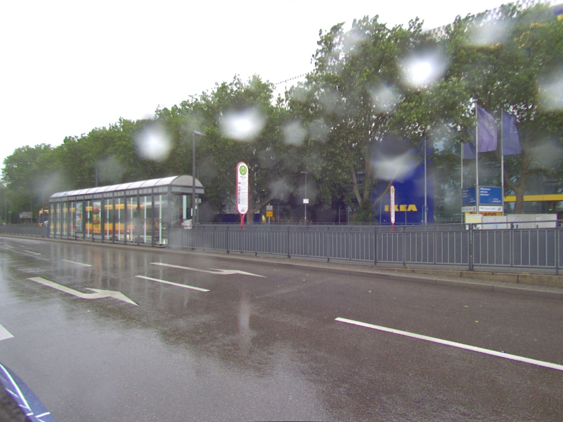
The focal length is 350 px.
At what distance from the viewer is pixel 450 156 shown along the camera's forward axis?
3506 centimetres

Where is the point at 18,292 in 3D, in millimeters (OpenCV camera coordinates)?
(-5260, 1592, 7204)

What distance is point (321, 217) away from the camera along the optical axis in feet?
194

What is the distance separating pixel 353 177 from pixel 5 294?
31773 millimetres

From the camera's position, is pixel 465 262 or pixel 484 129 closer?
pixel 465 262

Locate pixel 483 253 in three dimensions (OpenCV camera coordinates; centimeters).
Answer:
(404, 82, 688)

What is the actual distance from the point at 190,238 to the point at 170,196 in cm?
248

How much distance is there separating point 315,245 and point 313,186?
36066 millimetres

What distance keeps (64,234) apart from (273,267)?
19.9 m

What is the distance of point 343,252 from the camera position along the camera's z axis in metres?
9.15

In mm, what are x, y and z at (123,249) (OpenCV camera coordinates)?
(-7233, 1718, 16371)

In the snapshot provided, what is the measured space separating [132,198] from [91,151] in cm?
5208

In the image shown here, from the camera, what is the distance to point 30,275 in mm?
9389

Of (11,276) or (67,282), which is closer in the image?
(67,282)

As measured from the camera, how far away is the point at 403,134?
27.4 metres

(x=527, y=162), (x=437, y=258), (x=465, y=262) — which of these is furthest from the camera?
(x=527, y=162)

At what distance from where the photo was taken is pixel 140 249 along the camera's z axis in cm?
1557

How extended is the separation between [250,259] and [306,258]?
1731mm

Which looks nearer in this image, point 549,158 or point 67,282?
point 67,282

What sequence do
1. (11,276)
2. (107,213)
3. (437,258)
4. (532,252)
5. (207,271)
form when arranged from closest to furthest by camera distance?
(532,252)
(437,258)
(11,276)
(207,271)
(107,213)

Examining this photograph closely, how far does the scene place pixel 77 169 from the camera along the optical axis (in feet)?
208

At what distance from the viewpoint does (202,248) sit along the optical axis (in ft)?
43.6

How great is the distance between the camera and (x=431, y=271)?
7.46m
